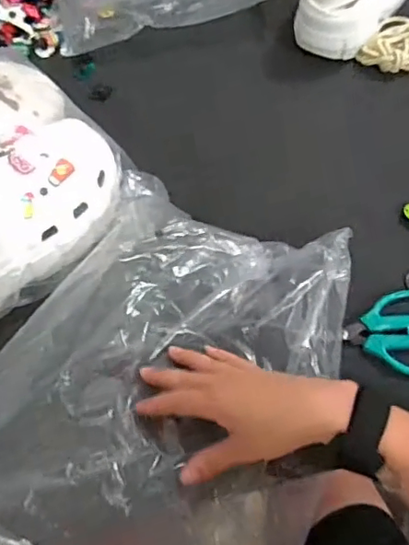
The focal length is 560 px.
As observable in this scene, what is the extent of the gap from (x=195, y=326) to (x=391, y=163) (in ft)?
1.752

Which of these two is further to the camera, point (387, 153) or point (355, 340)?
point (387, 153)

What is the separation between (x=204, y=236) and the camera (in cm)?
51.3

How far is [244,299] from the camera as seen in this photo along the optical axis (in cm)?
52.8

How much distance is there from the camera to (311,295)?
521 mm

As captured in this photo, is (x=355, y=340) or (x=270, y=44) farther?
(x=270, y=44)

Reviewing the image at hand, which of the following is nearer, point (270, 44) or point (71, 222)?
point (71, 222)

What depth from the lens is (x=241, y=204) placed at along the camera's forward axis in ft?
2.334

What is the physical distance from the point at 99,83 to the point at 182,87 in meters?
0.110

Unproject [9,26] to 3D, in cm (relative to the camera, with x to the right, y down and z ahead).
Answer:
(-27.0, -34.0, 76.9)

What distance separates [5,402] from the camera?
471mm

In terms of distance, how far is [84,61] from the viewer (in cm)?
75.0

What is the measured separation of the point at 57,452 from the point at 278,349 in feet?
0.679

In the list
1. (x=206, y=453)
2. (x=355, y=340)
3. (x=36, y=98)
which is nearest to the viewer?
(x=206, y=453)

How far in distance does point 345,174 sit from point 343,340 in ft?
0.865

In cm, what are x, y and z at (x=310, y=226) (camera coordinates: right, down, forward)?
(13.2, -5.6, 69.6)

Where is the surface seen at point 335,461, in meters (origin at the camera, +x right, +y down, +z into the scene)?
(0.107, 0.155, 0.458)

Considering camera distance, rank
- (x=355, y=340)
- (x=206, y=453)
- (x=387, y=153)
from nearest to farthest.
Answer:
(x=206, y=453), (x=355, y=340), (x=387, y=153)

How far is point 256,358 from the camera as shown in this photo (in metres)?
0.504

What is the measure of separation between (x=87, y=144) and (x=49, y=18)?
333 millimetres

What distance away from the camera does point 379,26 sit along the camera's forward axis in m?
0.720

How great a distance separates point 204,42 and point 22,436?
53.8 centimetres

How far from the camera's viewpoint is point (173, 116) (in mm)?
723
